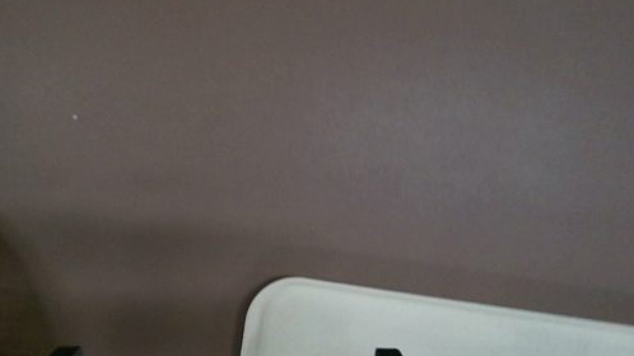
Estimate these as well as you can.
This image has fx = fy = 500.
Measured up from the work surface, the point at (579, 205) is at 0 centimeters.
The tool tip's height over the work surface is 18 centimeters.
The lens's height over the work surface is 34 centimeters.
